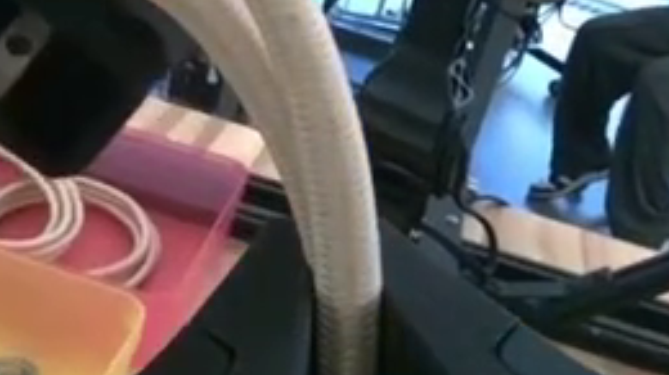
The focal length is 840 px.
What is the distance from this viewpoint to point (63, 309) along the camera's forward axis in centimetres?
49.3

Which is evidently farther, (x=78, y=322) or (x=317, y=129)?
(x=78, y=322)

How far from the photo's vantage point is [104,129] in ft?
0.593

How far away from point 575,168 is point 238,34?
2.447m

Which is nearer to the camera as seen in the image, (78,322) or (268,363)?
(268,363)

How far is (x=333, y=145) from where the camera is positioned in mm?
82

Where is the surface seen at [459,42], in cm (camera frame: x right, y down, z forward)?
(8.7, -10.4, 59.5)

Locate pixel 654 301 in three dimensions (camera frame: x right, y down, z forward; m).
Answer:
(0.253, 0.089, 0.698)

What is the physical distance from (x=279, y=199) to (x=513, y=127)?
2.456 meters

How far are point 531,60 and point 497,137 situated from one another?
74.0cm

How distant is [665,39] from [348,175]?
2284 millimetres

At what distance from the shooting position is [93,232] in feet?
2.020

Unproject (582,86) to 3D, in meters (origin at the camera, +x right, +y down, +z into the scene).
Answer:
(0.667, -0.279, 2.312)

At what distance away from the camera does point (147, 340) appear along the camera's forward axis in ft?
1.715

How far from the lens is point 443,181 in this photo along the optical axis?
628 mm

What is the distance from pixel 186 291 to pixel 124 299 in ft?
0.264

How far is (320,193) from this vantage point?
0.083 m

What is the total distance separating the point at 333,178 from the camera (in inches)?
3.27

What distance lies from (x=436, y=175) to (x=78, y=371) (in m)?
0.284

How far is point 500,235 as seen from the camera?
76.1cm
